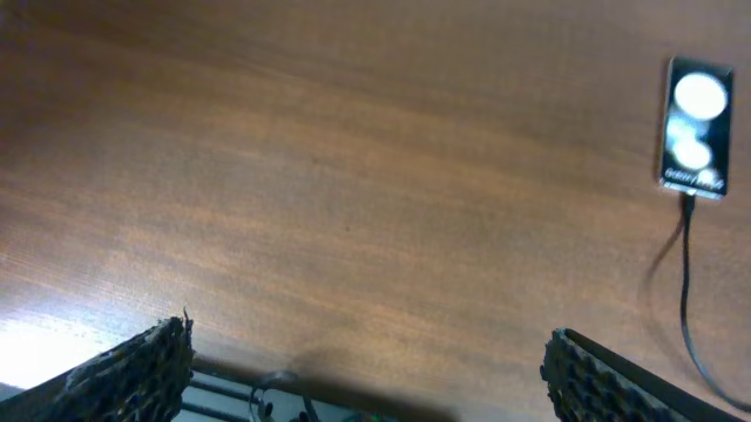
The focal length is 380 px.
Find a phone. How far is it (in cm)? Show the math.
Position in the image: (695, 160)
Edge pixels: (663, 124), (728, 130)
Apparent size = √((728 − 663)² + (130 − 124)²) = 65 px
True size ≈ 7.2 cm
Depth = focal length × true size / apparent size = 380 × 7.2 / 65 = 42.1 cm
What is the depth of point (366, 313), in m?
0.381
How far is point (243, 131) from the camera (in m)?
0.429
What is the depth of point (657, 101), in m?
0.442
